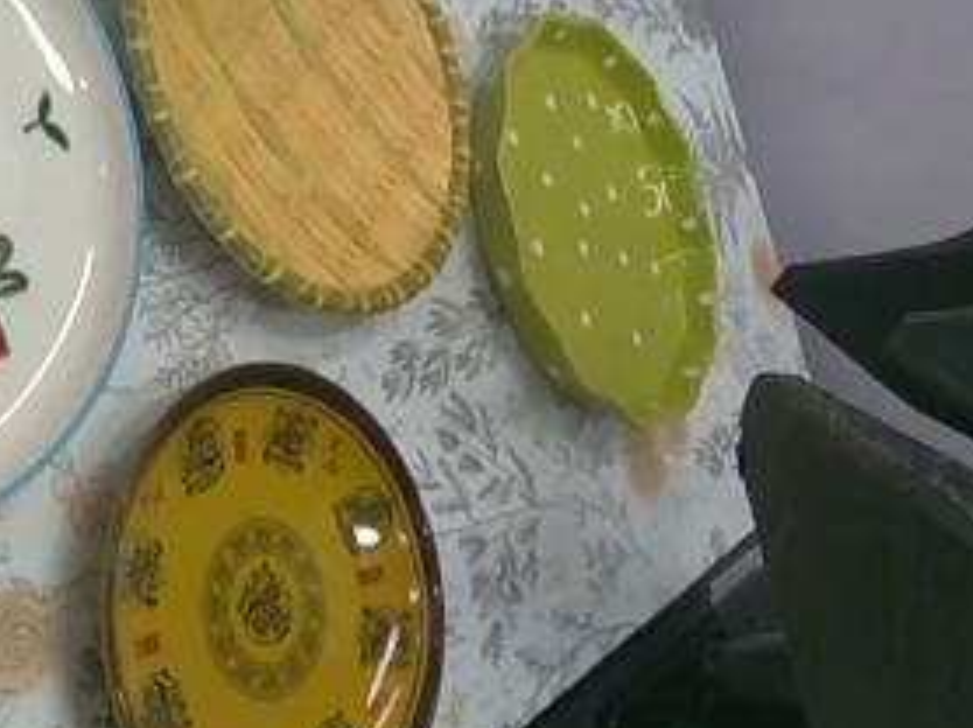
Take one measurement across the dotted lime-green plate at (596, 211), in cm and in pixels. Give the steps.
Actual size ~ 19.3 cm
Edge pixels: (542, 18), (645, 429)
Size in the image = sqrt((645 - 542)**2 + (429 - 18)**2) = 424 px
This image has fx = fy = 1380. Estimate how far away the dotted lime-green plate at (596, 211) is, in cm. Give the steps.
Distance from the camera = focal length * actual size / size in the image = 1380 * 19.3 / 424 = 62.8 cm
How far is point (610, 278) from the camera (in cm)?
64.9
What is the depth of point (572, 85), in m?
0.66
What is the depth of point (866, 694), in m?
0.11
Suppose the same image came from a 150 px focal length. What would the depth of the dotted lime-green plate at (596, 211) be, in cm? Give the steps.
Distance from the camera = focal length * actual size / size in the image = 150 * 19.3 / 424 = 6.8 cm
